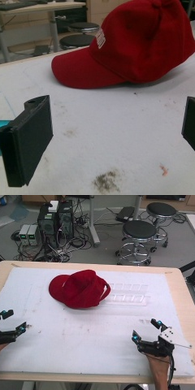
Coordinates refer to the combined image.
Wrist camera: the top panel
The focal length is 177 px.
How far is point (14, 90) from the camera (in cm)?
29.3
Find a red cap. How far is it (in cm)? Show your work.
Pixel: (135, 45)
Edges: (72, 87), (184, 11)
Apparent span = sqrt((184 - 72)^2 + (87 - 11)^2) = 135 px
Physical span: about 23.4 cm
Distance = focal length * physical span / apparent span = 177 * 23.4 / 135 = 30.7 cm
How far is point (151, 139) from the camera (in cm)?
20.1
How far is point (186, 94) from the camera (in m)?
0.281
